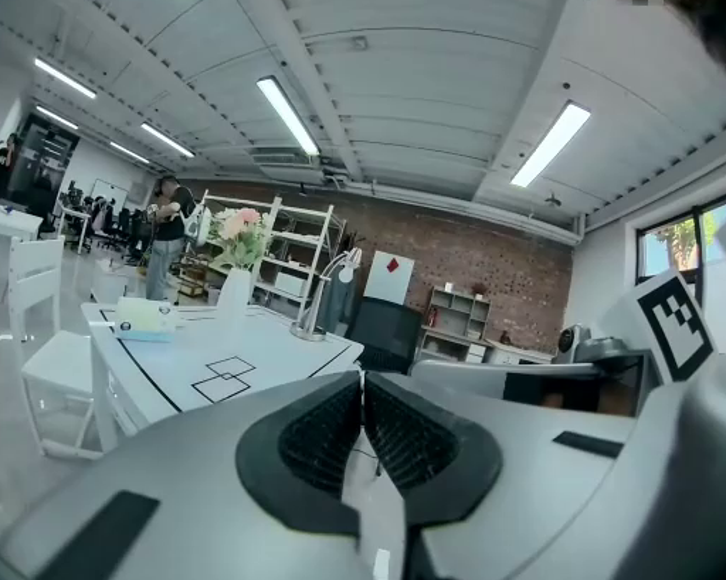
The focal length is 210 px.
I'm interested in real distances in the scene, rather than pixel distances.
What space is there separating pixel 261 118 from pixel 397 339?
3247mm

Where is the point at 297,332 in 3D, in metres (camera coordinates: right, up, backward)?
(-0.247, -0.163, -0.788)

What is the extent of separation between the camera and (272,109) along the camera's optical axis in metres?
2.039

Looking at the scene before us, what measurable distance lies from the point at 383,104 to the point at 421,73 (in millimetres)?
562

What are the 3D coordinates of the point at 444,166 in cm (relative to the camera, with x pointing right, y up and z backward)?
(109.7, 161.7, -246.4)

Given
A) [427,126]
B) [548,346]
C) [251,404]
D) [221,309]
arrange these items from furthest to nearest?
1. [548,346]
2. [427,126]
3. [221,309]
4. [251,404]

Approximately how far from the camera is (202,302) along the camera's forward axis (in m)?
2.855

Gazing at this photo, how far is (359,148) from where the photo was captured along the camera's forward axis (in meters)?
2.509

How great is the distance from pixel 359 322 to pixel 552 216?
346.5 centimetres

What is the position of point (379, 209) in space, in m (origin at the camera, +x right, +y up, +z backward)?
(0.267, 1.297, -3.277)

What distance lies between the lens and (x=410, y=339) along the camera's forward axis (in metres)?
1.369

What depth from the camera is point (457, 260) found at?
302.9 centimetres

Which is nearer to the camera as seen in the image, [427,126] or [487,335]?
[427,126]

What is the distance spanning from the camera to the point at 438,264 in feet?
10.109

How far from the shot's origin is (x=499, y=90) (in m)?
1.116

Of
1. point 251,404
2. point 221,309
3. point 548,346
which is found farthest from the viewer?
point 548,346

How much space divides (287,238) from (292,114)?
1.849 metres

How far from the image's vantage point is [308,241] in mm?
2886

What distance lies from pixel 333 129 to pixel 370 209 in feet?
4.628

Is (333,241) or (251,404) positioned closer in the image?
(251,404)

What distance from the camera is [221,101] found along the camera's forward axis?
6.236ft

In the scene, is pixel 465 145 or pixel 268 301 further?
pixel 268 301

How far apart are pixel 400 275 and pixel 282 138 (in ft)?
8.892
